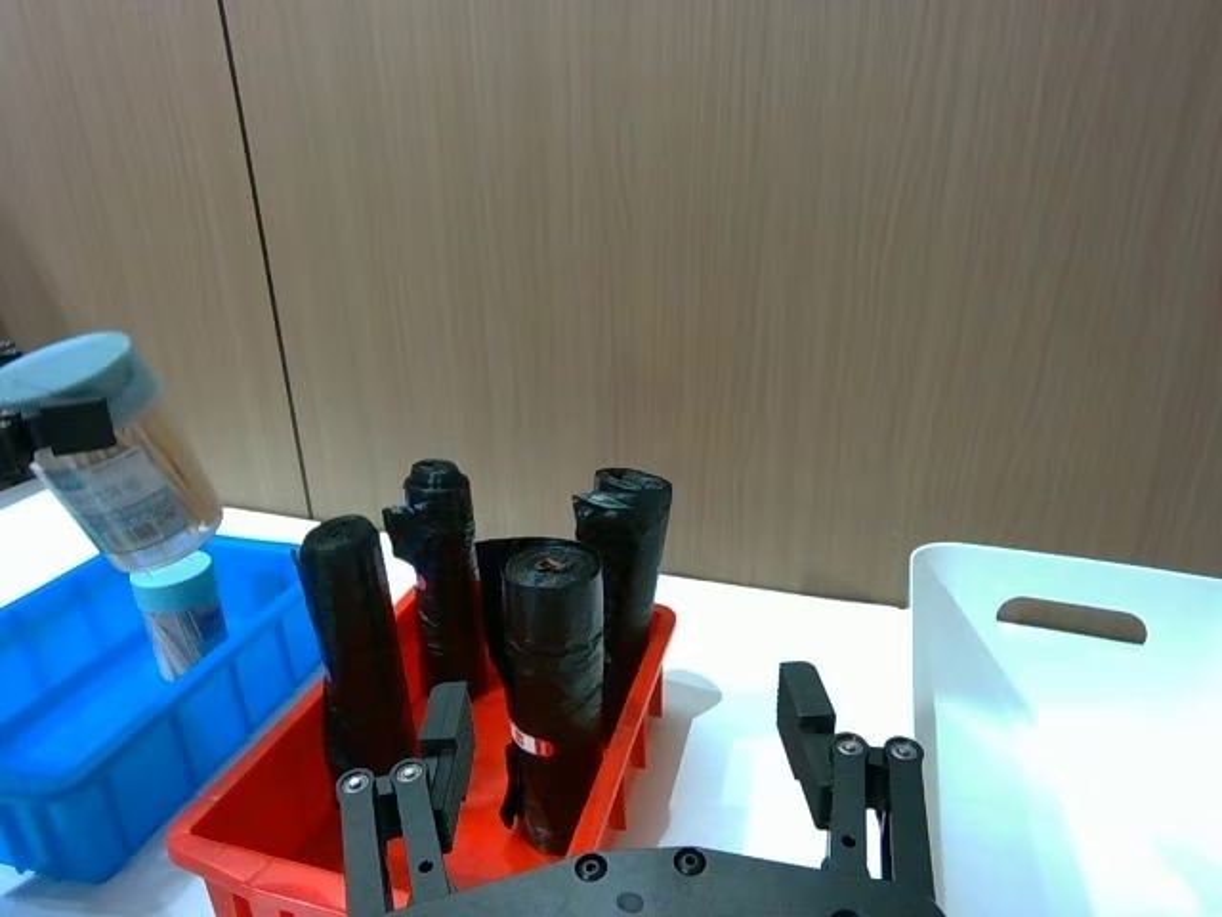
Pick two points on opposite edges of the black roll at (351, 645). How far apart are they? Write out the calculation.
Actual size ~ 3.6 cm
Edges: (322, 650), (395, 639)
Apparent size = sqrt((395 - 322)**2 + (650 - 639)**2) = 74 px
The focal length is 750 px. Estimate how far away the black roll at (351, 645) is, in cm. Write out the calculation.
Depth = focal length * actual size / apparent size = 750 * 3.6 / 74 = 36.5 cm
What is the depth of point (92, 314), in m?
0.75
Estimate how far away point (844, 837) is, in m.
0.12
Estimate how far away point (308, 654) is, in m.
0.52
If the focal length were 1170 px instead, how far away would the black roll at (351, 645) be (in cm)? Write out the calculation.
Depth = focal length * actual size / apparent size = 1170 * 3.6 / 74 = 56.9 cm
